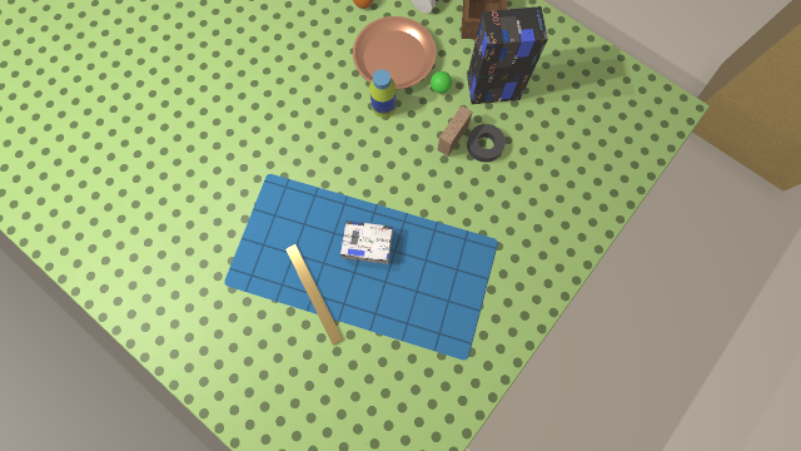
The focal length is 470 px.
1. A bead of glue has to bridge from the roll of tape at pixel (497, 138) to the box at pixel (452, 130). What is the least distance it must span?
1 cm
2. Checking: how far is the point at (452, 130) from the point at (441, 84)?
11 cm
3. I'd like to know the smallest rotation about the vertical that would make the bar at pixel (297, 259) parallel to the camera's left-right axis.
61 deg
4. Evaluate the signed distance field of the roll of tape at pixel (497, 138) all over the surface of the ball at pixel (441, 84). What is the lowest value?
9 cm
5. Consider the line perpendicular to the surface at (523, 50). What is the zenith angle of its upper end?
90 deg
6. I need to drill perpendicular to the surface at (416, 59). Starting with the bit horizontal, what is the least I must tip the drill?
90 deg
